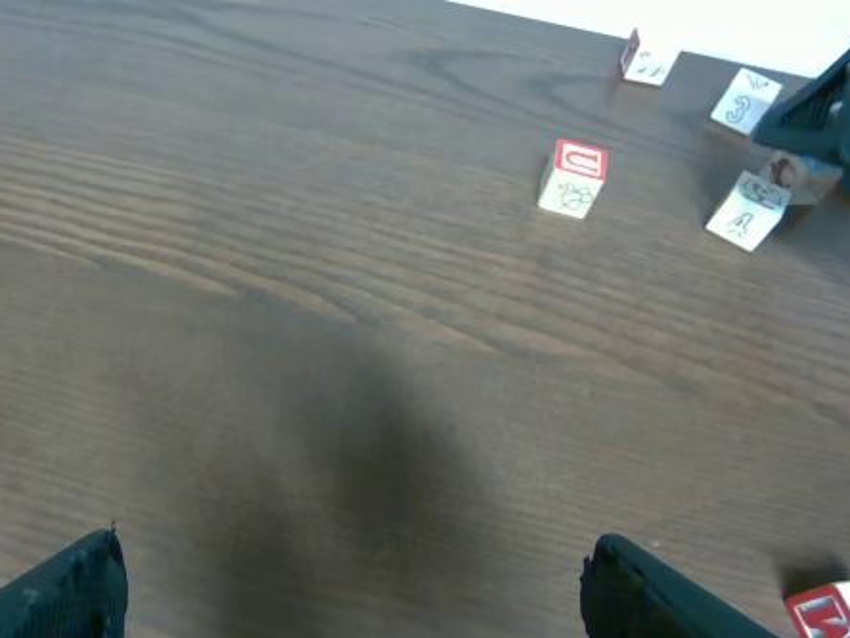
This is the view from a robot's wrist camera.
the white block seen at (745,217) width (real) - 3.1 cm
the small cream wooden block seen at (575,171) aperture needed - 3.1 cm
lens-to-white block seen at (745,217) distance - 36.6 cm
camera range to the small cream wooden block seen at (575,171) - 35.5 cm
